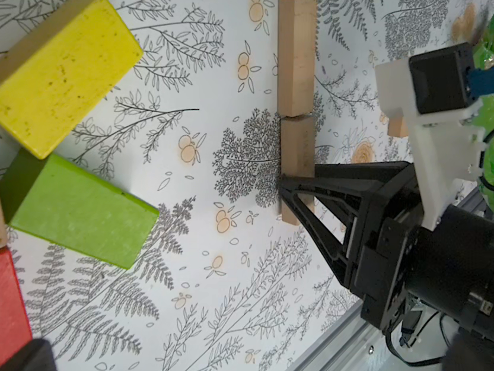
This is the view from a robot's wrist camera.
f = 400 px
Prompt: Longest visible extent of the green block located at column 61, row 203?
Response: 6.5 cm.

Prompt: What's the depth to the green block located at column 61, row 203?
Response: 15.9 cm.

